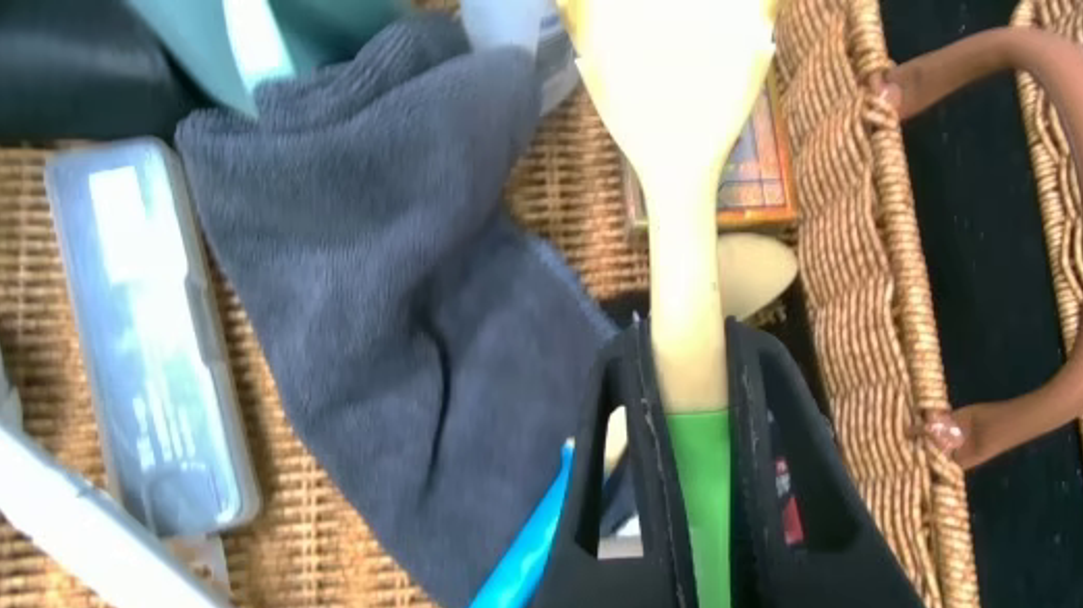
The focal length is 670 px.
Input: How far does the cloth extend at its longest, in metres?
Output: approx. 0.128 m
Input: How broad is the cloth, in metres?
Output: approx. 0.091 m
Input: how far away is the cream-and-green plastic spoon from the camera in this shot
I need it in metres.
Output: approx. 0.109 m
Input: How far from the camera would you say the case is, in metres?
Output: approx. 0.203 m
